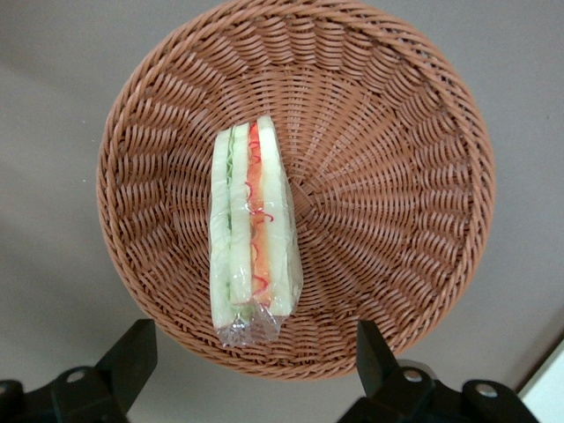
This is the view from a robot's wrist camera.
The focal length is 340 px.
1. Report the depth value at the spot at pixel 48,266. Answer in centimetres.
About 33.7 cm.
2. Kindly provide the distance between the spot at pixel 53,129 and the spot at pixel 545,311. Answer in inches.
About 19.0 in.
